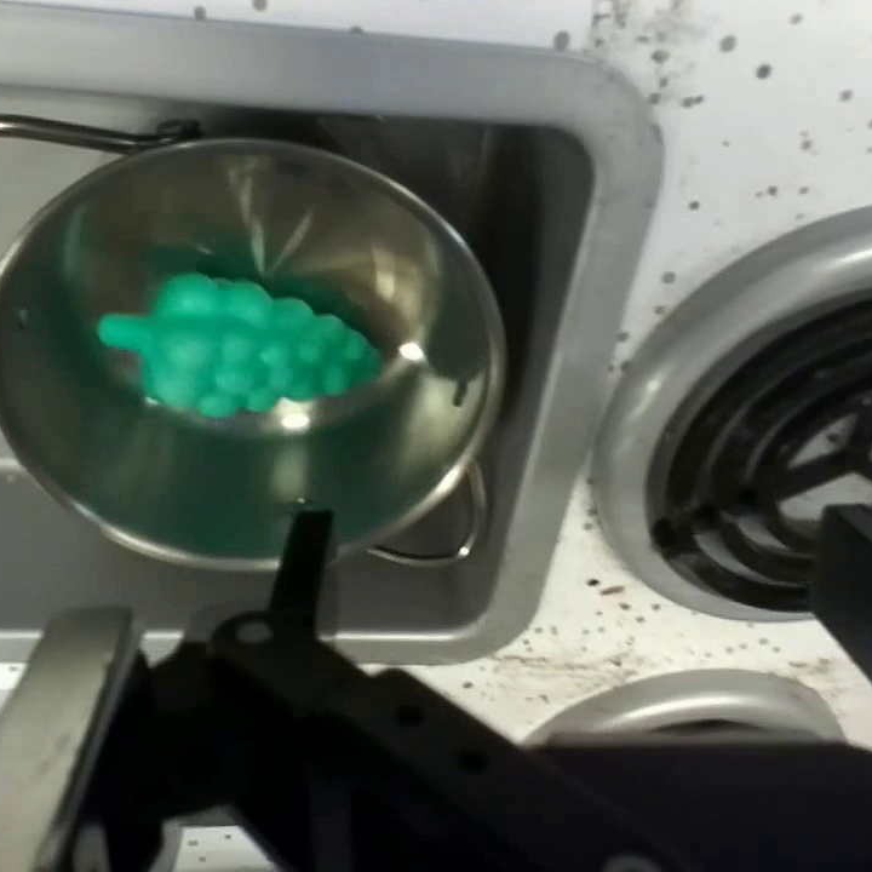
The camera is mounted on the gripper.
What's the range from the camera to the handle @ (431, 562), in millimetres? 259
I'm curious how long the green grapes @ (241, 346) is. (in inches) 2.8
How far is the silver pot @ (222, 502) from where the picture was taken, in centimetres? 24.4
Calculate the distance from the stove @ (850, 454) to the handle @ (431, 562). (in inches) 4.7
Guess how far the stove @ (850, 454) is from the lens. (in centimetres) 23.9
